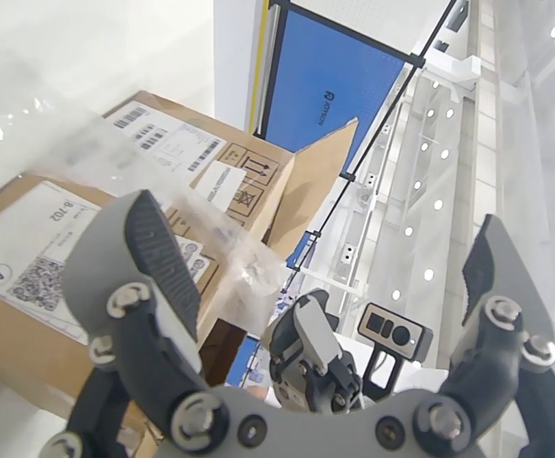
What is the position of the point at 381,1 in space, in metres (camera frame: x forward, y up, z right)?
(1.889, 1.451, 0.649)

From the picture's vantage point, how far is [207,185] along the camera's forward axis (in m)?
0.267

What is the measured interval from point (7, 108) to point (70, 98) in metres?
0.049

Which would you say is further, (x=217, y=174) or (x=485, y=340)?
(x=217, y=174)

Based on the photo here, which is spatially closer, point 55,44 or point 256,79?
point 55,44

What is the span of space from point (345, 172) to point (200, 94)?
302.2 centimetres

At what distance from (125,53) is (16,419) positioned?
0.368m

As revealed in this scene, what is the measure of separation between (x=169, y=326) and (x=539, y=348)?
0.293 ft

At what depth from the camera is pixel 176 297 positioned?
0.320 ft

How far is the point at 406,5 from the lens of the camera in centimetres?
184.7

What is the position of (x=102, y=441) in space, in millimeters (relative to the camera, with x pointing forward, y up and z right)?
(76, -45, -37)

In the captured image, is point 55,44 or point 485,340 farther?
point 55,44

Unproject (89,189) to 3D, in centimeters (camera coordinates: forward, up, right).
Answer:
(24.3, 2.8, -13.2)

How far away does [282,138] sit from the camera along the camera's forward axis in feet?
10.780

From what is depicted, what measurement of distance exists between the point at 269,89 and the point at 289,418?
121.21 inches

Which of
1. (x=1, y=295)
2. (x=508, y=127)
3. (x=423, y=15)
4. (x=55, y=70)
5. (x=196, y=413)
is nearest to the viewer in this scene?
(x=196, y=413)

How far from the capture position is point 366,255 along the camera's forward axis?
6988mm

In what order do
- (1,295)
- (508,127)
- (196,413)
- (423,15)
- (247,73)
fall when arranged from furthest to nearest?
1. (508,127)
2. (247,73)
3. (423,15)
4. (1,295)
5. (196,413)

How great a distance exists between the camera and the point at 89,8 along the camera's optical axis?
0.220m

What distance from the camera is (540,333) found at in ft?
0.243

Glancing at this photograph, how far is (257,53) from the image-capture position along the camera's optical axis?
2.440m

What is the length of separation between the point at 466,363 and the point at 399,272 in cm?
729.7

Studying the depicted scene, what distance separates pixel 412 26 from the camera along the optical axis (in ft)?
6.311
